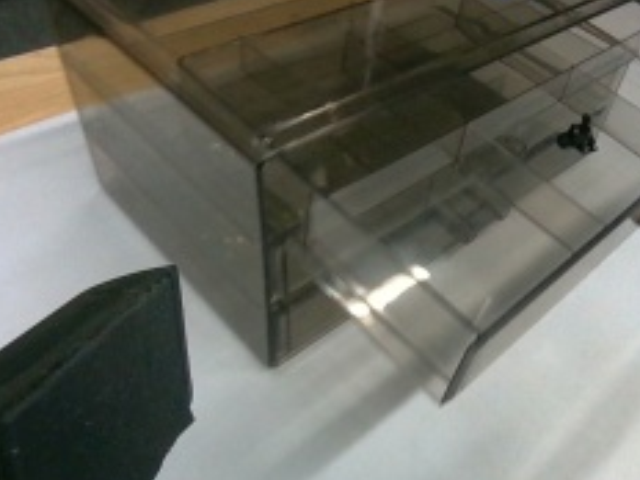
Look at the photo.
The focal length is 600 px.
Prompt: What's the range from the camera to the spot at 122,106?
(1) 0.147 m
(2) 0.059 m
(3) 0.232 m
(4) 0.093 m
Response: (3)

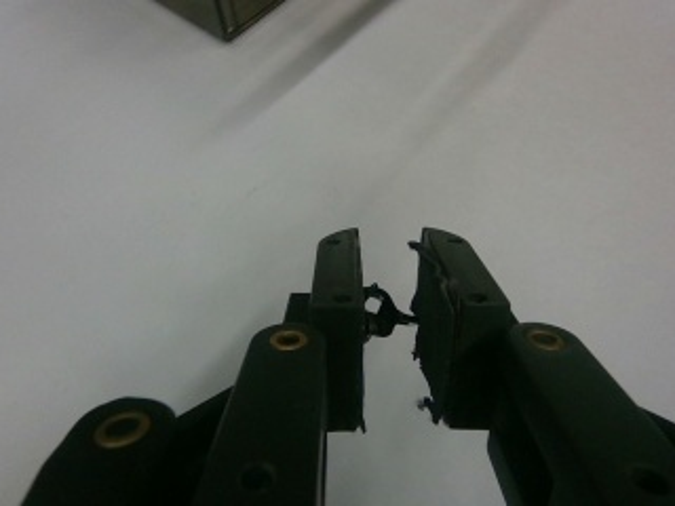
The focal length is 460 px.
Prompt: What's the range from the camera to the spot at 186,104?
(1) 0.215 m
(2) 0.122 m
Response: (1)

